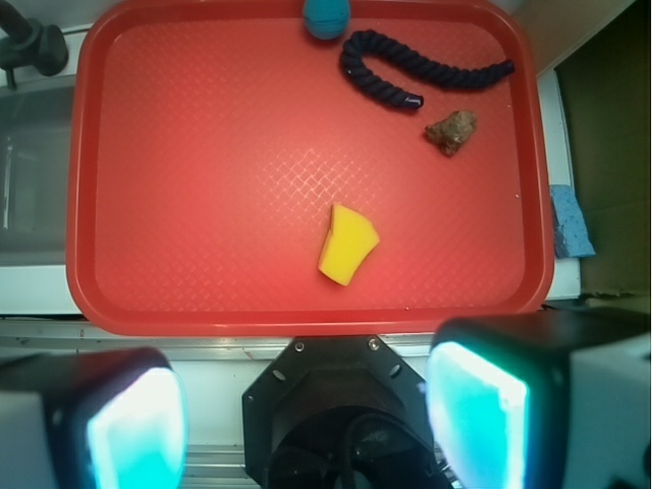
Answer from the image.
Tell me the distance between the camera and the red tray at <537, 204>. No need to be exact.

About 28 centimetres

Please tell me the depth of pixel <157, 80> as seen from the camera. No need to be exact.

About 30 centimetres

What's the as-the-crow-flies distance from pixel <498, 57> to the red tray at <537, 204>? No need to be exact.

About 15 centimetres

